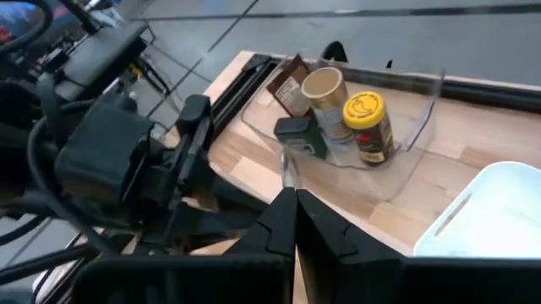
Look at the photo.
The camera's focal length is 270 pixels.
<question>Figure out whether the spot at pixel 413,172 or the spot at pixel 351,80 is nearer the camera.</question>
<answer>The spot at pixel 413,172, it seems.</answer>
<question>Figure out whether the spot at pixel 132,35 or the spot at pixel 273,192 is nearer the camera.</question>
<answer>The spot at pixel 273,192, it seems.</answer>
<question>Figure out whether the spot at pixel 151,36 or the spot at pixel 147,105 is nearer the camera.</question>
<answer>The spot at pixel 147,105, it seems.</answer>
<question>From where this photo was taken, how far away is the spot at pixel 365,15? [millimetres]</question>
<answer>Estimated at 2199 millimetres.</answer>
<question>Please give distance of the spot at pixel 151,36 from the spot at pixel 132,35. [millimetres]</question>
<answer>~4061 millimetres</answer>
